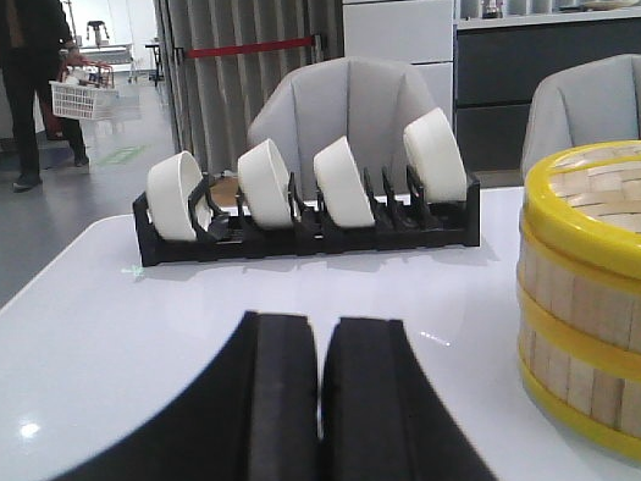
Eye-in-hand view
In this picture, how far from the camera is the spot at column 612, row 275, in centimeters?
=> 33.9 cm
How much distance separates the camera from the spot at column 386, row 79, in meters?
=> 1.475 m
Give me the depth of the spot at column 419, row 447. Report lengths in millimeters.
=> 82 mm
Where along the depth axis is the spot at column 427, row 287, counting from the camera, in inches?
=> 24.2 in
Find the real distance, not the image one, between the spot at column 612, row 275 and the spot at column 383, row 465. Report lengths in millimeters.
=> 303 mm
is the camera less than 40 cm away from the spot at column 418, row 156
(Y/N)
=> N
